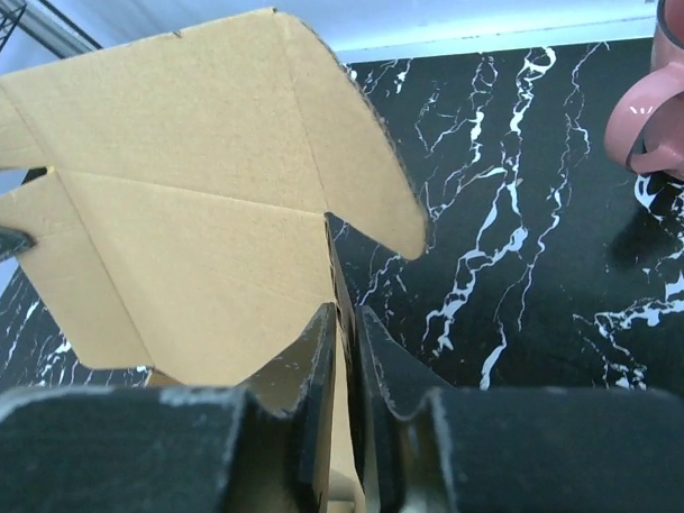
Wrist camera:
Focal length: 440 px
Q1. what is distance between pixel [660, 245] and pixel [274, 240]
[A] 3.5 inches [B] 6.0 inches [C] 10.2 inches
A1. C

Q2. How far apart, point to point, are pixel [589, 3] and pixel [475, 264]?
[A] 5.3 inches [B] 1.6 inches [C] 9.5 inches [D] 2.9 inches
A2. C

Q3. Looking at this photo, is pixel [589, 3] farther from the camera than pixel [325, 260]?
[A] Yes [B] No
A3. A

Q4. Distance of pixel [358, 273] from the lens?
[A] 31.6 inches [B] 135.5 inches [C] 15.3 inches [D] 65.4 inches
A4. C

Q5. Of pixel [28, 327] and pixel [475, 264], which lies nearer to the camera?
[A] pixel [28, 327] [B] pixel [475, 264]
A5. B

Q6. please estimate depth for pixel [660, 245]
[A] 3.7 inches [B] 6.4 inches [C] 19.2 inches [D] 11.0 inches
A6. D

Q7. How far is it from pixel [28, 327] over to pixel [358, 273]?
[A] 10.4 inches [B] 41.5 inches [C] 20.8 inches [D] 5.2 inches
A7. C

